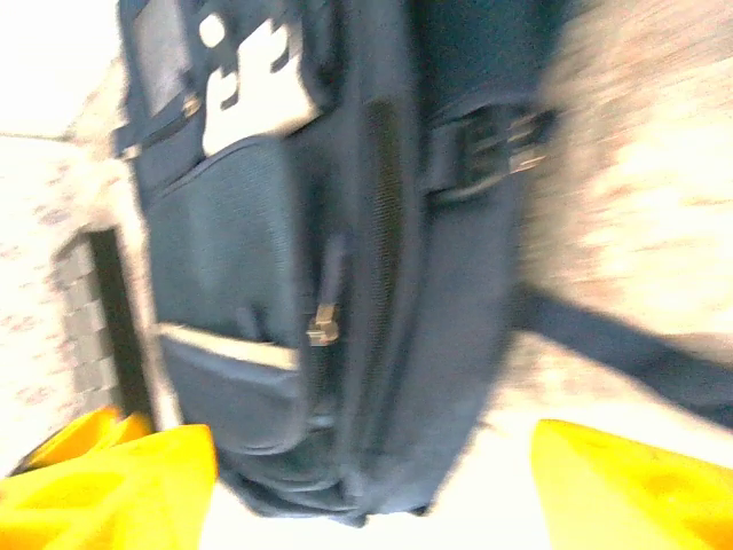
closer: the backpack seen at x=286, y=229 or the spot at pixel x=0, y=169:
backpack seen at x=286, y=229
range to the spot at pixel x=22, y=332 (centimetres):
70.2
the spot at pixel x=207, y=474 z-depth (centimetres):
9.2
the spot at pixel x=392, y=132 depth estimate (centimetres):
20.4
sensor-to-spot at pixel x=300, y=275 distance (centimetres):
22.3
